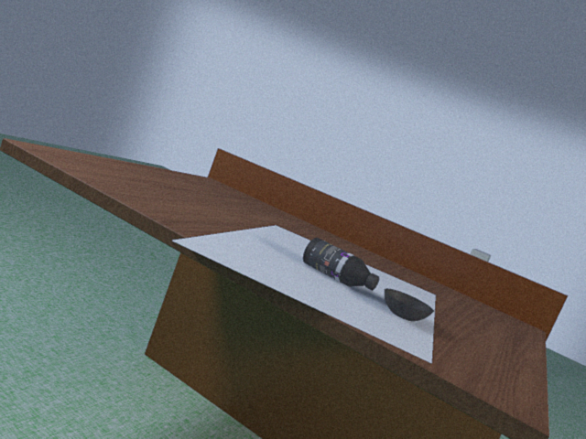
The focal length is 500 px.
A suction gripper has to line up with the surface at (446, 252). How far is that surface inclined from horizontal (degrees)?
90 degrees.
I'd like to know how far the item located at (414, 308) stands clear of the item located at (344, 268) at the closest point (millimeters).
24 millimeters.
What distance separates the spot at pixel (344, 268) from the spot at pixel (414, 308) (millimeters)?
152 millimeters.
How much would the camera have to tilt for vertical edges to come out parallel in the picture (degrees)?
8 degrees.
